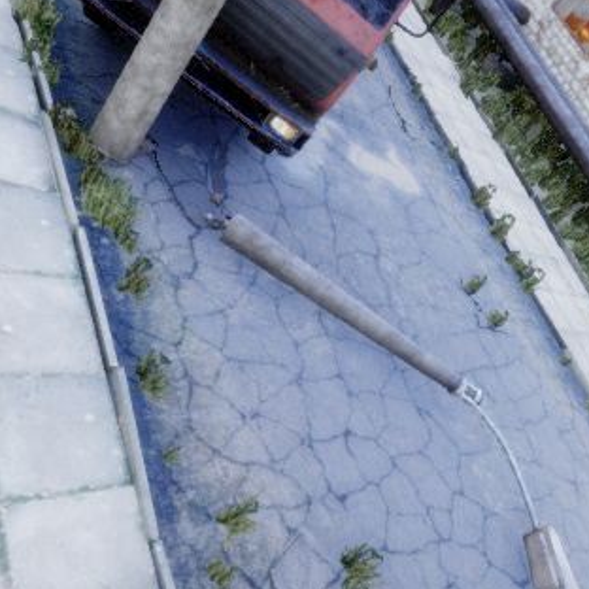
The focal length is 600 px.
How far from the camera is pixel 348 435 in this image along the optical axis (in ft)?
21.0

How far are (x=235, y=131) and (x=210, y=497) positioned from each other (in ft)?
17.9

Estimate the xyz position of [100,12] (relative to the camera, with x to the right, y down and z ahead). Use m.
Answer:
(-1.96, -2.78, 6.65)

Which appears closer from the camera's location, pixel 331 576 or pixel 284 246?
pixel 331 576

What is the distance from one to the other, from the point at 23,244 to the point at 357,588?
13.8 ft

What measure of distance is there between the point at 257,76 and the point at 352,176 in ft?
11.8

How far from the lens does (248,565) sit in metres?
4.74

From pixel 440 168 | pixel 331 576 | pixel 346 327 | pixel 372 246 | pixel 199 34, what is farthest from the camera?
pixel 440 168

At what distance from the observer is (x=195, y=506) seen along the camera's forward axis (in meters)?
4.80

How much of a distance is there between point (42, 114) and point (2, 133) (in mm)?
515

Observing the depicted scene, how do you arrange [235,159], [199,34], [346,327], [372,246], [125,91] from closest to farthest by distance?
[199,34] < [125,91] < [346,327] < [235,159] < [372,246]

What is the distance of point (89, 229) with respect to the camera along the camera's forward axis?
6015mm

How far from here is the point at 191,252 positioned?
22.0 ft

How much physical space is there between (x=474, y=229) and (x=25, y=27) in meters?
8.24

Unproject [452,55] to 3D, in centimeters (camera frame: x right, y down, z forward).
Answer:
(449, -659, 1841)

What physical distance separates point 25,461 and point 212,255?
128 inches

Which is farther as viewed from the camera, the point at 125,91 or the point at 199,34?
the point at 125,91

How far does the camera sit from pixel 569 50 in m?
22.2

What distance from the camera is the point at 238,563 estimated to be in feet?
15.4

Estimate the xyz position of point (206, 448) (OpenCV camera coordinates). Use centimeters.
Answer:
(-78, 139, 523)

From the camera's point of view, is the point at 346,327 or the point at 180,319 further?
the point at 346,327

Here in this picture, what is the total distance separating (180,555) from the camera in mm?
4460

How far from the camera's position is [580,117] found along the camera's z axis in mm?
18110
